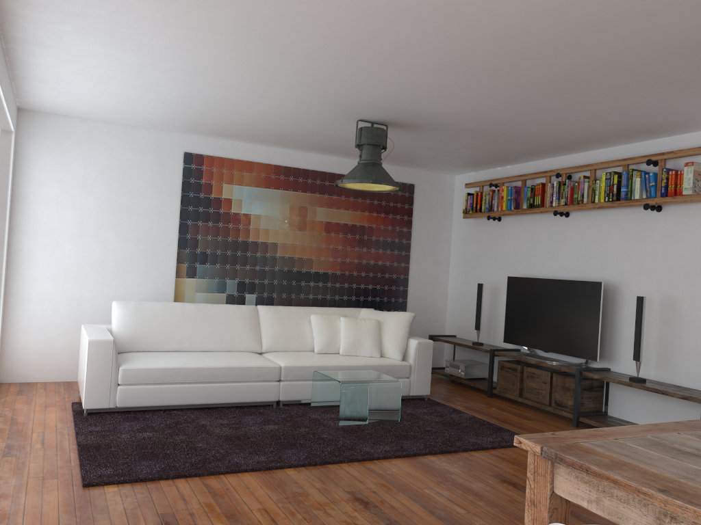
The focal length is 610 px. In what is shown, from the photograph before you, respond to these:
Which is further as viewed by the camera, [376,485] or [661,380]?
[661,380]

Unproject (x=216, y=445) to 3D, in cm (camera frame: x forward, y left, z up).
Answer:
(401, 88, -121)

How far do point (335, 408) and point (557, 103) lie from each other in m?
3.04

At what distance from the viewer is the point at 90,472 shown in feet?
11.1

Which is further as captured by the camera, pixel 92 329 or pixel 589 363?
pixel 589 363

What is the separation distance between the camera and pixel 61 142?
5.69 m

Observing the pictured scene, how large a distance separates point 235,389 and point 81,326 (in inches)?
60.4

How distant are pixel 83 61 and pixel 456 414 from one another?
4035mm

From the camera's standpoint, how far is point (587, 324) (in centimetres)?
542

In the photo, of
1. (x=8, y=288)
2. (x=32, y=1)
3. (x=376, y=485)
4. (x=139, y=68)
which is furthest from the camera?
(x=8, y=288)

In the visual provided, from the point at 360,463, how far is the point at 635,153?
11.8ft

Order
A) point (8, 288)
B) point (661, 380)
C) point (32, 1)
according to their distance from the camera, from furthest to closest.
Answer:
point (8, 288)
point (661, 380)
point (32, 1)

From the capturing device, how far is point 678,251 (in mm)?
4889

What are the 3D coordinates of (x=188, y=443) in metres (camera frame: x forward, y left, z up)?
(4.00, 1.07, -1.20)

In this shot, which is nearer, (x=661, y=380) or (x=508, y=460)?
(x=508, y=460)

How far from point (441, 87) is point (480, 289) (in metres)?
3.13

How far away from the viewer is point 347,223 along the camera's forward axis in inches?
276

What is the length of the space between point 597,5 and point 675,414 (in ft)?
11.4

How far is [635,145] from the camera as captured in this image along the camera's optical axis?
17.5ft

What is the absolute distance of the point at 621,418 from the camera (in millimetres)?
5271

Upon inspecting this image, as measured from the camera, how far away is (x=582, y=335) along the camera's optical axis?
5473 mm

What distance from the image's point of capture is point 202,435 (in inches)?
166

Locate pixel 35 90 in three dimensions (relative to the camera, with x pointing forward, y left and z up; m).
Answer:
(4.86, 2.53, 1.38)
